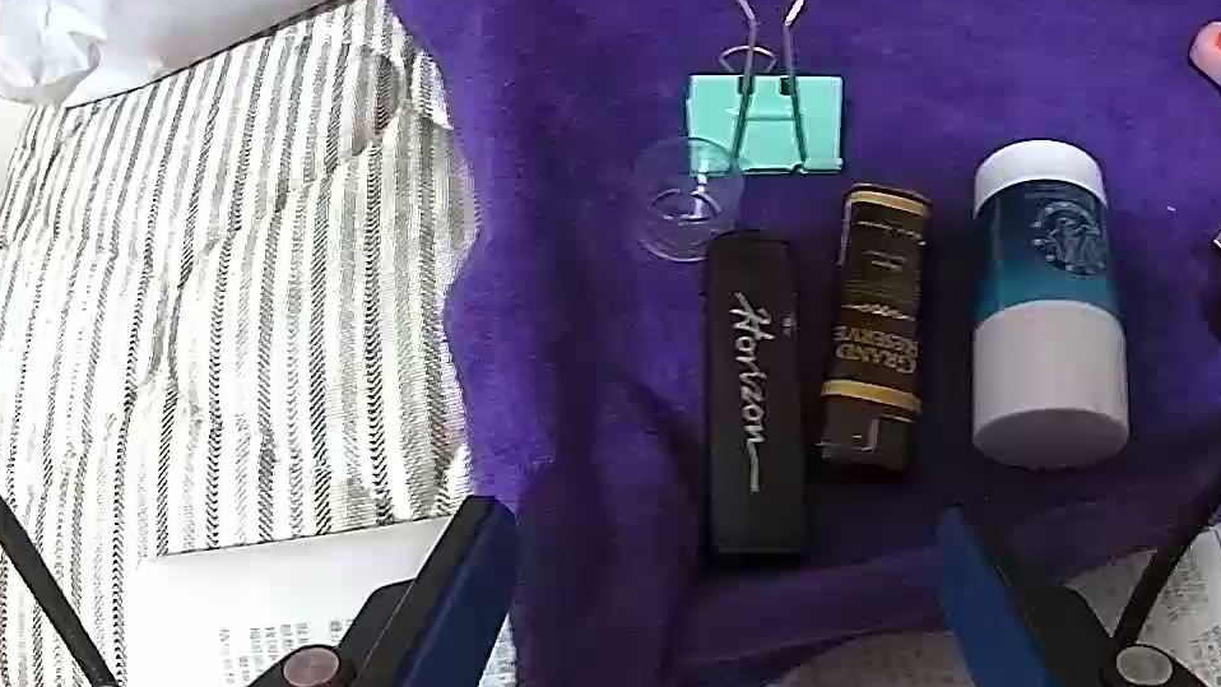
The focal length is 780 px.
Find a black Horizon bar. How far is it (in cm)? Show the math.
Location: (756, 394)
Edge pixels: (705, 395), (802, 394)
Span in the image = √((802 - 705)² + (395 - 394)²) = 97 px
True span ≈ 2.1 cm
Distance = focal length × true span / span in the image = 780 × 2.1 / 97 = 16.9 cm
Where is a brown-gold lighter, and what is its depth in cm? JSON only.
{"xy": [874, 349], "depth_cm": 17.5}
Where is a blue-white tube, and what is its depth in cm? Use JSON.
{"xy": [1047, 305], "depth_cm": 15.8}
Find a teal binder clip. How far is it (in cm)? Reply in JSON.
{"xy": [769, 120], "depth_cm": 20.4}
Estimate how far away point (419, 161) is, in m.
0.213
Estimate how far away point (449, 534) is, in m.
0.099
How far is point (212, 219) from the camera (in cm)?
19.8
